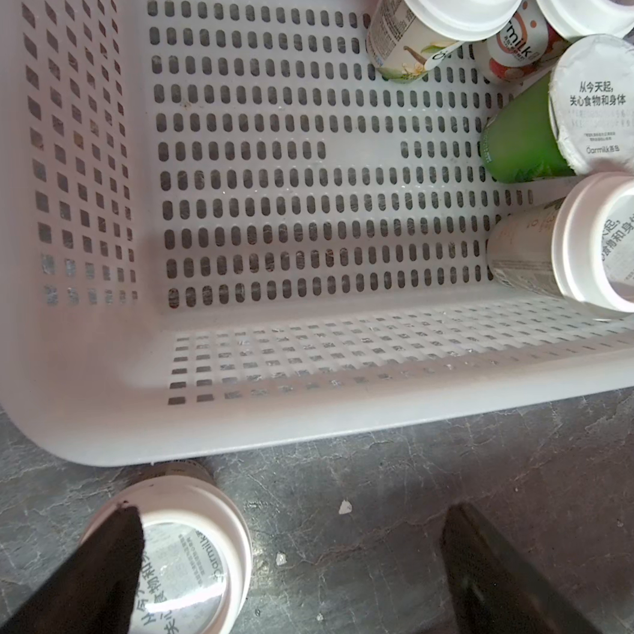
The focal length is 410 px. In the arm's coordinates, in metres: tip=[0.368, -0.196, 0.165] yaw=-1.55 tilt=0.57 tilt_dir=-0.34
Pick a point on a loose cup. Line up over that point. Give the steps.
Loose cup: pixel (197, 576)
Spot straight below the gripper: (263, 459)
Gap right in the image ≈ -0.022 m
Gap up in the image ≈ -0.055 m
Image right, in the arm's axes = (cos(yaw), sin(yaw)) = (cos(-1.55), sin(-1.55)) = (0.021, -1.000)
Image up, in the arm's axes = (-sin(yaw), cos(yaw)) = (1.000, 0.021)
Move = gap right × image right + gap up × image up = -0.022 × (0.021, -1.000) + (-0.055) × (1.000, 0.021) = (-0.055, 0.021) m
New position = tip + move = (0.368, -0.196) + (-0.055, 0.021) = (0.313, -0.175) m
Distance to move = √((-0.055)² + 0.021²) = 0.059 m
Lined up already (within 0.02 m)? 0.059 ≥ 0.02, so no
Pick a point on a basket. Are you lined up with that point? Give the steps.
Basket: pixel (344, 413)
Spot straight below the gripper: (263, 459)
Gap right in the image ≈ 0.029 m
Gap up in the image ≈ 0.013 m
Image right, in the arm's axes = (cos(yaw), sin(yaw)) = (cos(-1.55), sin(-1.55)) = (0.021, -1.000)
Image up, in the arm's axes = (-sin(yaw), cos(yaw)) = (1.000, 0.021)
Move = gap right × image right + gap up × image up = 0.029 × (0.021, -1.000) + 0.013 × (1.000, 0.021) = (0.014, -0.029) m
New position = tip + move = (0.368, -0.196) + (0.014, -0.029) = (0.382, -0.225) m
Distance to move = √(0.014² + (-0.029)²) = 0.032 m
Lined up (within 0.02 m)? 0.032 ≥ 0.02, so no
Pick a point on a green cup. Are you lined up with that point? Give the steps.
Green cup: pixel (581, 113)
Spot straight below the gripper: (263, 459)
Gap right in the image ≈ 0.175 m
Gap up in the image ≈ 0.148 m
Image right, in the arm's axes = (cos(yaw), sin(yaw)) = (cos(-1.55), sin(-1.55)) = (0.021, -1.000)
Image up, in the arm's axes = (-sin(yaw), cos(yaw)) = (1.000, 0.021)
Move = gap right × image right + gap up × image up = 0.175 × (0.021, -1.000) + 0.148 × (1.000, 0.021) = (0.152, -0.172) m
New position = tip + move = (0.368, -0.196) + (0.152, -0.172) = (0.520, -0.368) m
Distance to move = √(0.152² + (-0.172)²) = 0.230 m
Lined up (within 0.02 m)? 0.230 ≥ 0.02, so no
